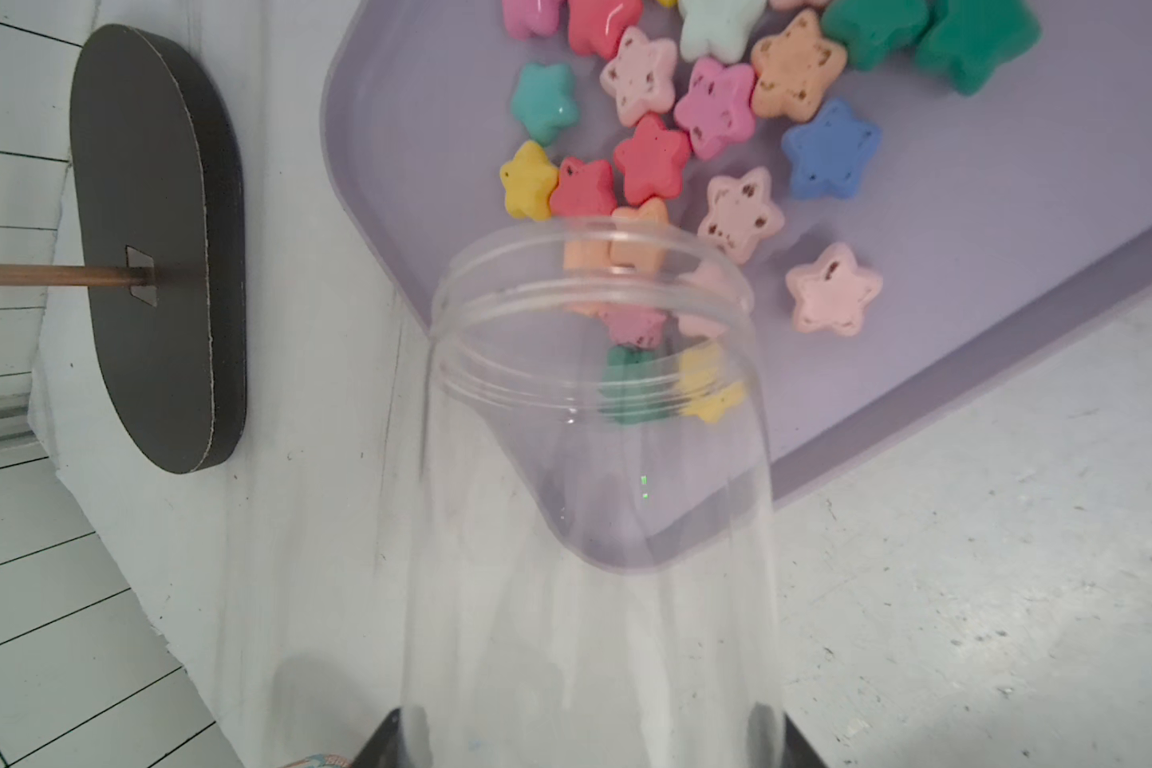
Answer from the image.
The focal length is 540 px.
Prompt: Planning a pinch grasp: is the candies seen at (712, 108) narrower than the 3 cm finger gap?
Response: yes

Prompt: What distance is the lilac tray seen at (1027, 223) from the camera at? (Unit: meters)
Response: Estimated at 0.130 m.

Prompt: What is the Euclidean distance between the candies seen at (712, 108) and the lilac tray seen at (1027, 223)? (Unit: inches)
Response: About 3.2 in, straight-line.

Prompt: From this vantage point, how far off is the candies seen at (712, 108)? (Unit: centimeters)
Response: Roughly 14.3 cm.

